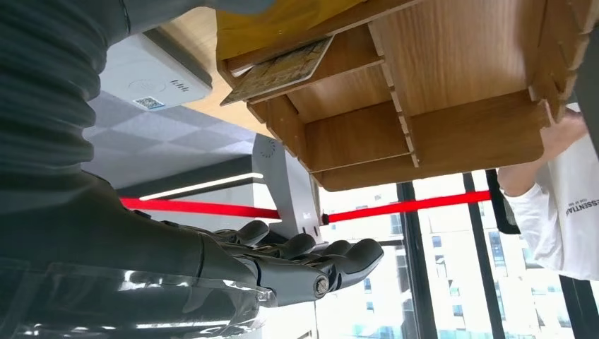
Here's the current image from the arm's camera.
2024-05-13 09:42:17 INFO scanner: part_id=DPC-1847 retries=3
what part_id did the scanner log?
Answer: The logged part_id is DPC-1847.
How far do you reckon the card at (280,70) is from pixel (159,188)?
Answer: 4.2 m
I'd like the distance from the camera to pixel (463,30).
Answer: 0.2 m
Does pixel (405,296) lie farther from the camera than the card at (280,70)?
Answer: yep
Which is further into the scene, pixel (159,188) or pixel (204,147)?
Answer: pixel (159,188)
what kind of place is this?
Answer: It's a bright indoor space with large windows.
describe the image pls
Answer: A dark robotic hand reaches in near a wooden box with compartments, with a red strap running across the background and a person in a white top at the right.
